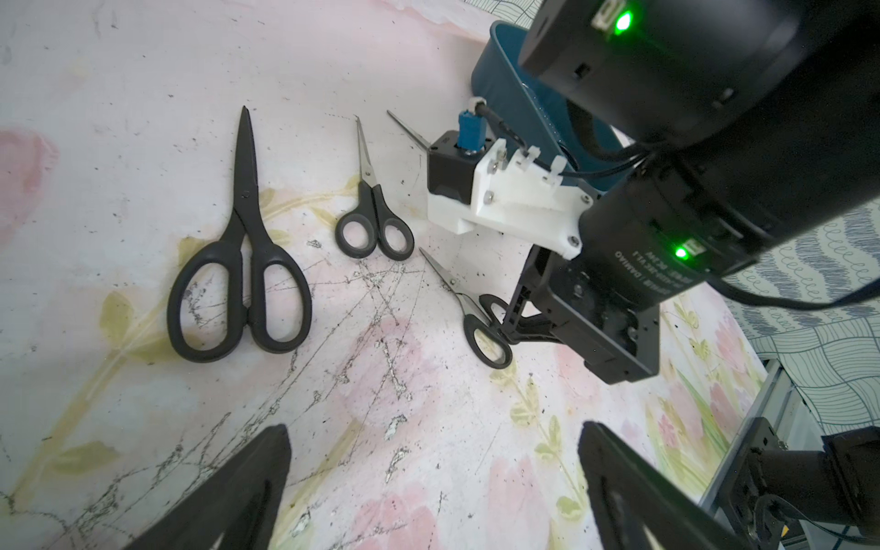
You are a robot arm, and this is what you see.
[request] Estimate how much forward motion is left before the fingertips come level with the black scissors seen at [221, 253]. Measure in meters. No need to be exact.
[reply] The black scissors seen at [221, 253]: 0.10 m.
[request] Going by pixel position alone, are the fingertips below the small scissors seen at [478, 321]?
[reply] Yes.
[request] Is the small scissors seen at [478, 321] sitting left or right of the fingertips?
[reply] right
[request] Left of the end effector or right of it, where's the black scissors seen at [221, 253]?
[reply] I'm going with left.
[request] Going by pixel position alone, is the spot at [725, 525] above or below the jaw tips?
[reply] In the image, the spot at [725, 525] is below the jaw tips.
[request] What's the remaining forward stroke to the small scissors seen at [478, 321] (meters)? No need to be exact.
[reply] Estimated 0.15 m.
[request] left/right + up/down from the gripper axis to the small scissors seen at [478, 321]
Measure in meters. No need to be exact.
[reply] It's 0.04 m right and 0.07 m down.
